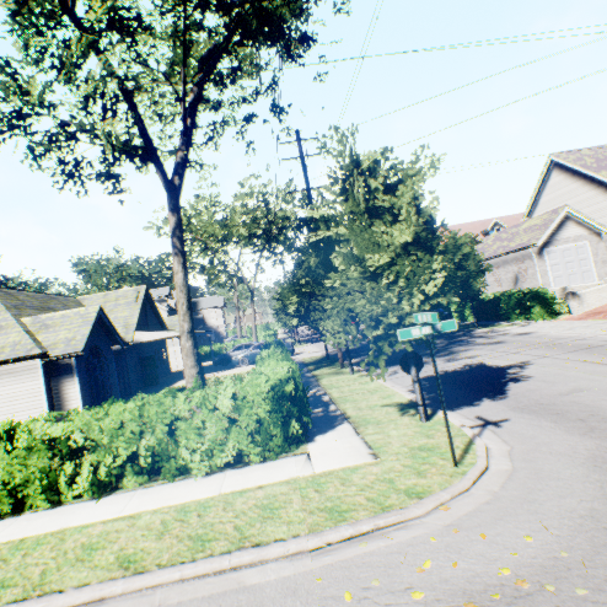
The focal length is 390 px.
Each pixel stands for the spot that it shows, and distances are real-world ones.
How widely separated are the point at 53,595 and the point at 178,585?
5.15ft

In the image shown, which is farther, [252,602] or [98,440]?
[98,440]

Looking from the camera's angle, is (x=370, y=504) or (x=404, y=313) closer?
(x=370, y=504)

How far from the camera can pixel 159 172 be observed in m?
14.5

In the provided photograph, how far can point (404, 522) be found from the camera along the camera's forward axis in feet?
17.0

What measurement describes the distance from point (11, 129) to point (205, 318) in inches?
2444

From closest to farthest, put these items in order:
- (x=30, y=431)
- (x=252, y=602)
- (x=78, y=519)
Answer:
(x=252, y=602)
(x=78, y=519)
(x=30, y=431)

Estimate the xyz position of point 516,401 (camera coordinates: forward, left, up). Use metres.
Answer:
(9.44, -5.03, -2.30)

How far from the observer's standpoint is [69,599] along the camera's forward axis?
187 inches

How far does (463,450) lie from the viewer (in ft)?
22.7

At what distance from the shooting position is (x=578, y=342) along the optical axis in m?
15.1

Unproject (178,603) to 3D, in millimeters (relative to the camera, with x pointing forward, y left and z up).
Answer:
(4458, 1401, -3358)

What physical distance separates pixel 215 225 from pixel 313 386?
27913 mm

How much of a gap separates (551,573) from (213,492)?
205 inches

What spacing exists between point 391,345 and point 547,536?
14.6 ft

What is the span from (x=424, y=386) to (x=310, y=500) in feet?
25.0

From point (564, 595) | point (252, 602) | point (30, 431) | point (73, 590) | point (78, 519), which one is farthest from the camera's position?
point (30, 431)

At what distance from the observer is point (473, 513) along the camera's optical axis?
16.8 ft

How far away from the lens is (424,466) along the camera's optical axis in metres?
6.56

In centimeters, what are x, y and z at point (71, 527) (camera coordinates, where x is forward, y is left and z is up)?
(670, 394, -380)

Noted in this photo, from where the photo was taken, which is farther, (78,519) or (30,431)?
(30,431)

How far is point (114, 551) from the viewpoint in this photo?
565cm

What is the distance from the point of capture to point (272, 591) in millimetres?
4381
